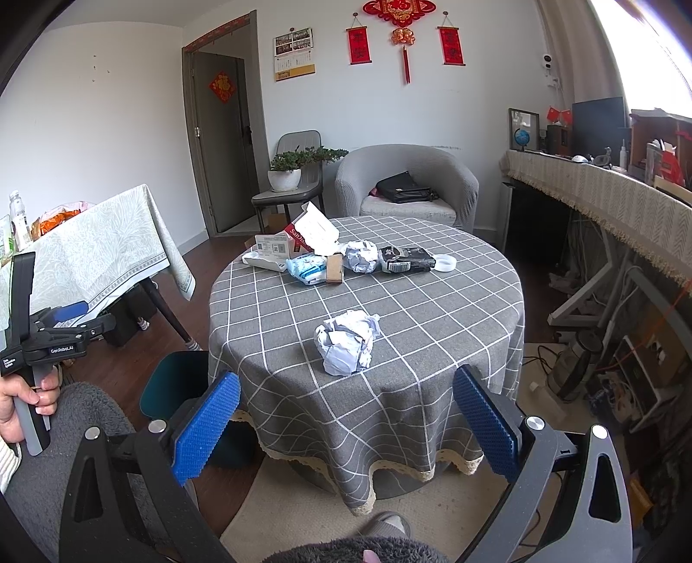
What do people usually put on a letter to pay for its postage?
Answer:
A stamp
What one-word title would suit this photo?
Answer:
Tidying
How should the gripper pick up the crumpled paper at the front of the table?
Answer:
Close the jaws gently around its sides and lift it straight up.
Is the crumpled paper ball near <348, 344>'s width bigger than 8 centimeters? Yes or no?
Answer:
No.
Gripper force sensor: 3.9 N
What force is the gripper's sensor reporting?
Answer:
3.9 N
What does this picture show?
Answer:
A living room with a round table under a checked cloth, with crumpled paper and packets on top and two gripper jaws with blue pads in the foreground.
